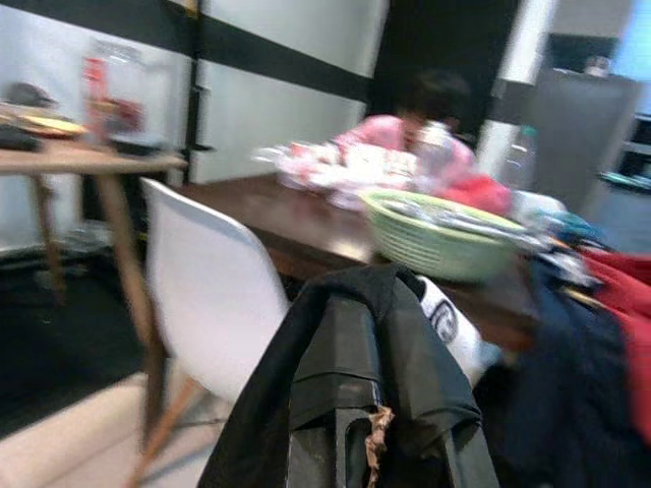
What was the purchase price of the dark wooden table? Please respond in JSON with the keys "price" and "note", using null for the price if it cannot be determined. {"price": null, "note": "The purchase price of the table cannot be determined from the photo."}
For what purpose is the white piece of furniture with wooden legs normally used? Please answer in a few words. Sitting on
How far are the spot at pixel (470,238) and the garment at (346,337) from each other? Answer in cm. about 52.5 cm
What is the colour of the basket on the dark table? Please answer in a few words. Light green
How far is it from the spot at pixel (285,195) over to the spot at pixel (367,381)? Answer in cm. about 99.1 cm
